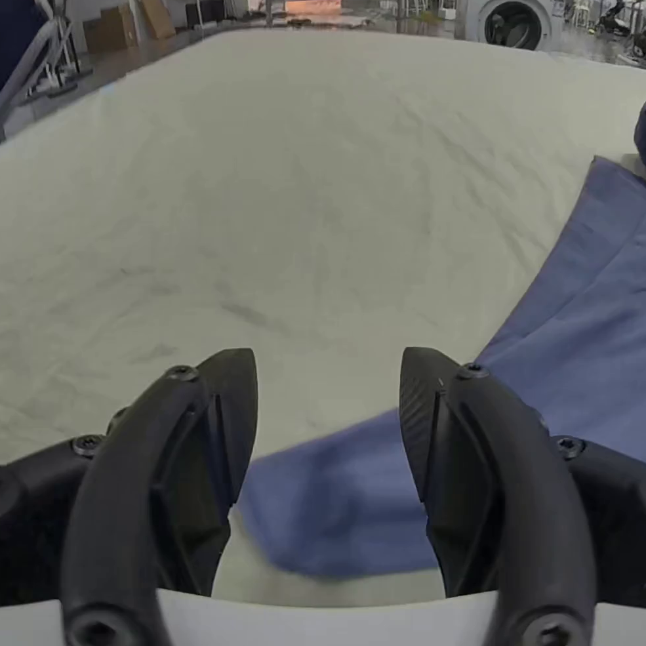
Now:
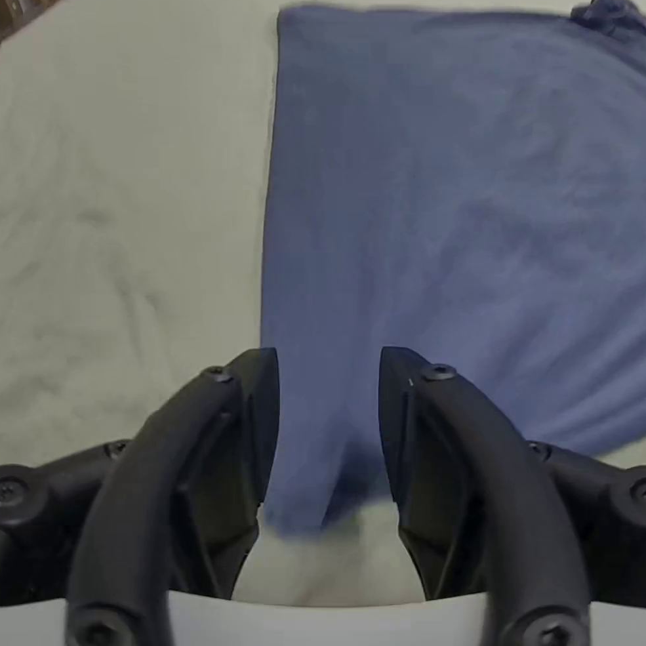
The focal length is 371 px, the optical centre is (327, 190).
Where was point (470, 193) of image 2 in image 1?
[616, 348]
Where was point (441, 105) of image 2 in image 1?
[590, 249]
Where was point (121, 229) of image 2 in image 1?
[273, 335]
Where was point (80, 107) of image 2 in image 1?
[220, 176]
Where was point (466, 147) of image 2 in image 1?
[614, 298]
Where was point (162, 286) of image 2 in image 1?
[320, 411]
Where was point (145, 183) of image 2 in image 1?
[301, 288]
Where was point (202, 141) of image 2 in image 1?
[363, 253]
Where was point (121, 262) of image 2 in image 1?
[273, 373]
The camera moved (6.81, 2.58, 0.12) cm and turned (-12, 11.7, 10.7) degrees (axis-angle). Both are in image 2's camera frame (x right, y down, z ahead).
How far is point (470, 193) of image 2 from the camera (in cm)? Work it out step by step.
In image 1: (616, 348)
Lens distortion: too large to triangulate
Estimated depth: about 23.4 cm
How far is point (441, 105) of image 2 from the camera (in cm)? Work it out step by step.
In image 1: (590, 249)
Lens distortion: too large to triangulate
Estimated depth: about 29.6 cm
